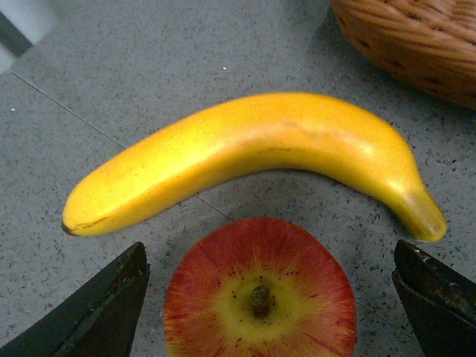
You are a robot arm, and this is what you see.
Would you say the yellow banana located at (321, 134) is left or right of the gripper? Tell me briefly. Should be right.
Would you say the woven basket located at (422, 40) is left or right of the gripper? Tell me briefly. Should be right.
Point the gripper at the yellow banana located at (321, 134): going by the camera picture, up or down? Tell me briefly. Up, toward the yellow banana located at (321, 134).
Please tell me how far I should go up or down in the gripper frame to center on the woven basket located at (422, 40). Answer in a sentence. You'd move 5.9 centimetres up.
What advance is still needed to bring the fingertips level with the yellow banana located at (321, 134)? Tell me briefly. Around 5.6 centimetres forward.
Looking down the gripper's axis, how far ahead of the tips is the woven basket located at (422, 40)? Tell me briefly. 7.1 centimetres from the fingertips.
